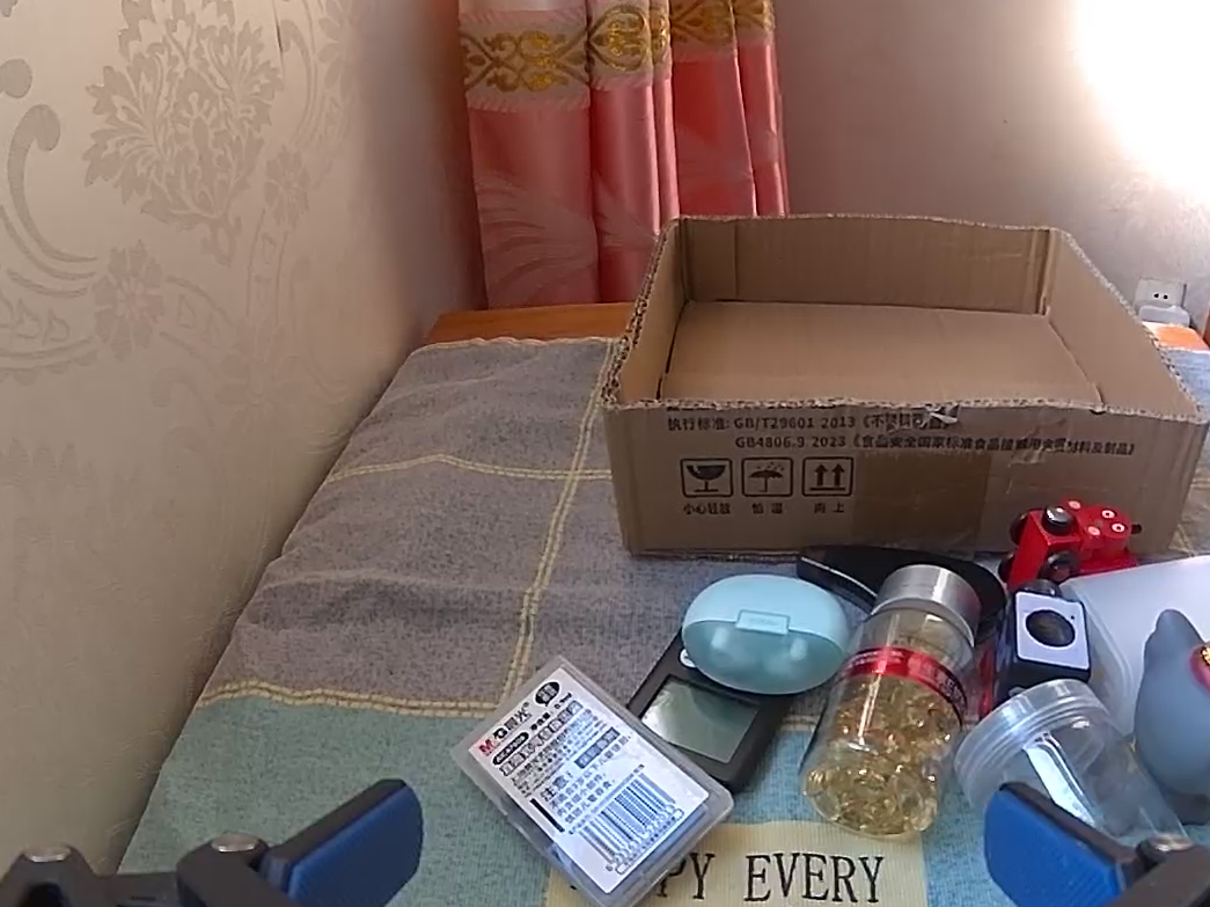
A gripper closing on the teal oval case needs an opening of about 59 mm.
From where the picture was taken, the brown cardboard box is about 459 mm away.
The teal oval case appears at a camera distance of 296 mm.
